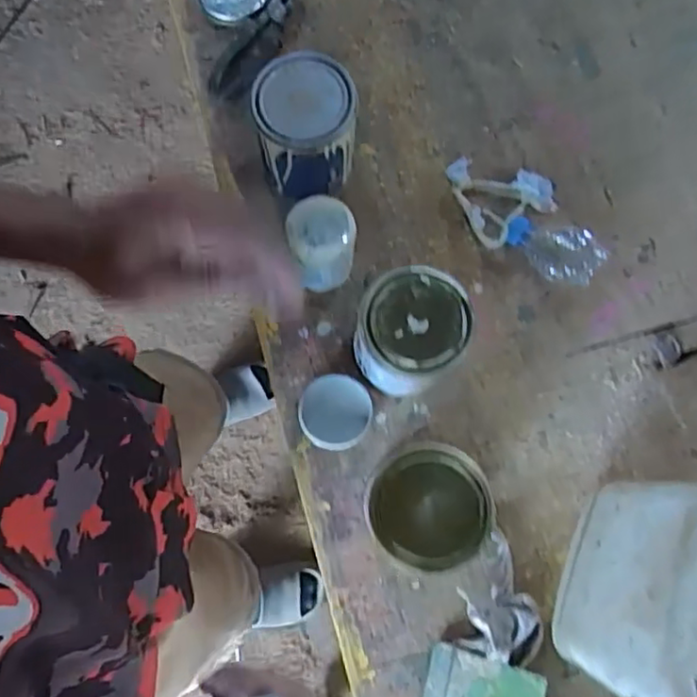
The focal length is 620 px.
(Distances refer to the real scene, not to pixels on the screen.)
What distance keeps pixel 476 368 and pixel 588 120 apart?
1.130ft

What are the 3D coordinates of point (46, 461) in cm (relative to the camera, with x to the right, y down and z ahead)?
(-17.7, 6.6, 36.3)

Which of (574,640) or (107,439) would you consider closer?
(107,439)

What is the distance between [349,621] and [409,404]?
233 millimetres

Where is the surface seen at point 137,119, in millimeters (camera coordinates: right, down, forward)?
(-568, -616, 1633)

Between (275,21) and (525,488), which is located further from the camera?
(275,21)

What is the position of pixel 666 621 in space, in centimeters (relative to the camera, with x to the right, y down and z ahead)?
(22.3, 19.1, 45.6)

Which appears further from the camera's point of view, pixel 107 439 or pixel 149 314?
pixel 149 314

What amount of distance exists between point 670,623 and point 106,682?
16.07 inches

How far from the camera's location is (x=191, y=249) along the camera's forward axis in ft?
1.21

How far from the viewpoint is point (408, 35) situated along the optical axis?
777 millimetres

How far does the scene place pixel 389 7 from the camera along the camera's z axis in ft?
2.60

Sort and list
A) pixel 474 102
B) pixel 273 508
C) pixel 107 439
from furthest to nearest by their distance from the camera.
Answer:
pixel 273 508 → pixel 474 102 → pixel 107 439

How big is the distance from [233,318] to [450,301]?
1028mm

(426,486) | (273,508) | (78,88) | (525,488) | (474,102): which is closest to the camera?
(426,486)

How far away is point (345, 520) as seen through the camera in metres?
0.67

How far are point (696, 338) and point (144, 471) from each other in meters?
0.61

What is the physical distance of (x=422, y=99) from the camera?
75.9cm

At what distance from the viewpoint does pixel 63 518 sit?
15.80 inches

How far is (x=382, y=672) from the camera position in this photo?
0.65m

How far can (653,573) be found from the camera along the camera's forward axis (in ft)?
1.62

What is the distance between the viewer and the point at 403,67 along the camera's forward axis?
0.76 meters

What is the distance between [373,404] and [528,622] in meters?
0.27
